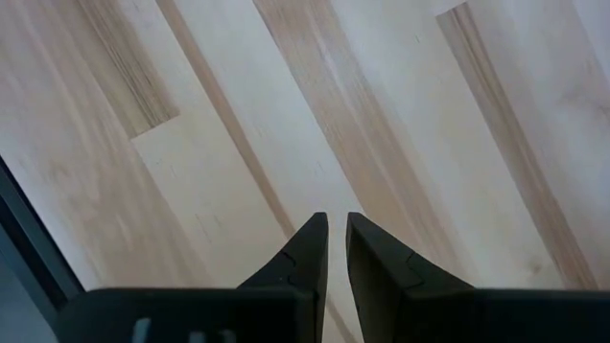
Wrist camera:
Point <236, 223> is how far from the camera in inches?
6.3 inches
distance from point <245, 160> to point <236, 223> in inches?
1.3 inches
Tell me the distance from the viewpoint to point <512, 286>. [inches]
7.2 inches
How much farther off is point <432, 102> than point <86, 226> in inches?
0.9 inches
